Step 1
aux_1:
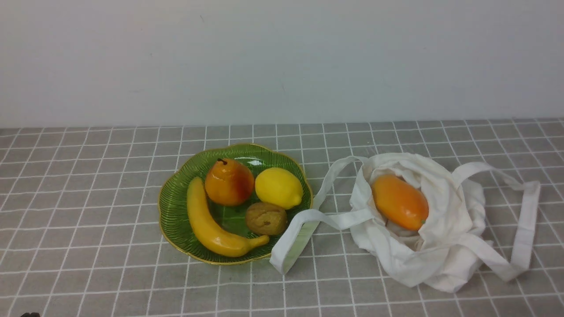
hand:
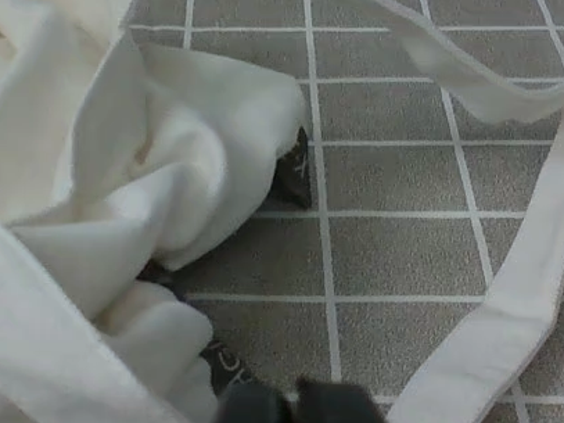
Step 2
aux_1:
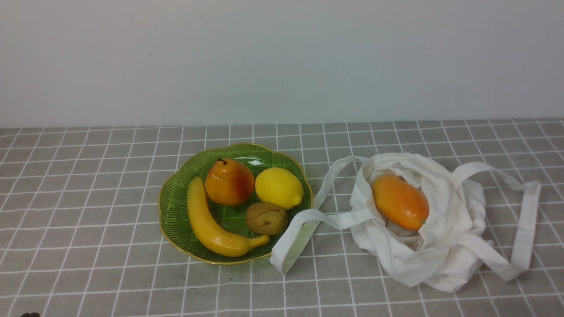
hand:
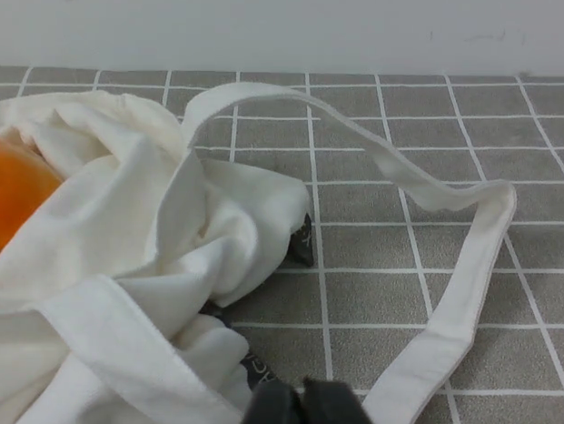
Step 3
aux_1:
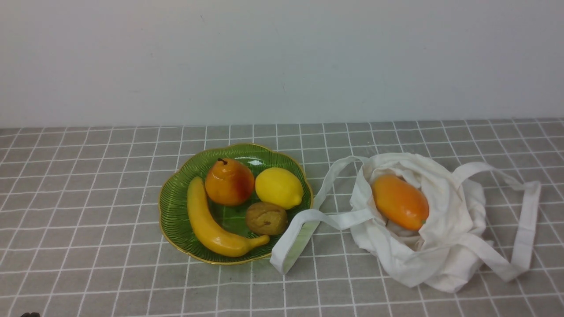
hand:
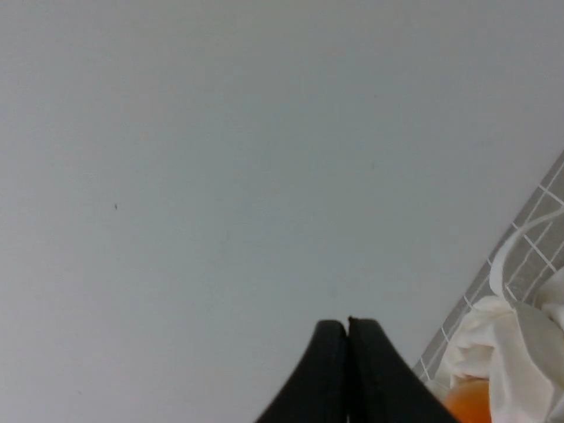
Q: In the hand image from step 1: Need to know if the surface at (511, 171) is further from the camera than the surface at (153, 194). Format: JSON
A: {"value": true}
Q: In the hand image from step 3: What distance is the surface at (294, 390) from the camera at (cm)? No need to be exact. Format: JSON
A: {"value_cm": 8}
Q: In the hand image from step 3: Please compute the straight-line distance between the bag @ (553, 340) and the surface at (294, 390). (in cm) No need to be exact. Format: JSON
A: {"value_cm": 34}
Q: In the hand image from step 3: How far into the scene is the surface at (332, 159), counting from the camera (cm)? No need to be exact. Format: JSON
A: {"value_cm": 56}
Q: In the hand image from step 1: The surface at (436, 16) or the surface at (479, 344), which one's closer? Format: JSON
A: {"value": "surface at (479, 344)"}
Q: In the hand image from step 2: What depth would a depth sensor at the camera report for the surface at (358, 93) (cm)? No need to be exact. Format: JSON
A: {"value_cm": 59}
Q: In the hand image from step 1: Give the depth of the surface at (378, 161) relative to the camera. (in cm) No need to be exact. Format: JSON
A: {"value_cm": 44}
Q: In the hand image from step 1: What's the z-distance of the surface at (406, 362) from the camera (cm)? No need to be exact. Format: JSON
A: {"value_cm": 37}
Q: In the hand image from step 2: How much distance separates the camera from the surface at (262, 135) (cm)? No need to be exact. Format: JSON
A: {"value_cm": 52}
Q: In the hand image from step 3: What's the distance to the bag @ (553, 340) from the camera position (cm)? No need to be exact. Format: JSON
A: {"value_cm": 35}
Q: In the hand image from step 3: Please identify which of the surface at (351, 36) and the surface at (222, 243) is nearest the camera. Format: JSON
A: {"value": "surface at (351, 36)"}
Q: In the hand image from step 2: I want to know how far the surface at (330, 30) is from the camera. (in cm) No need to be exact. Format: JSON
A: {"value_cm": 59}
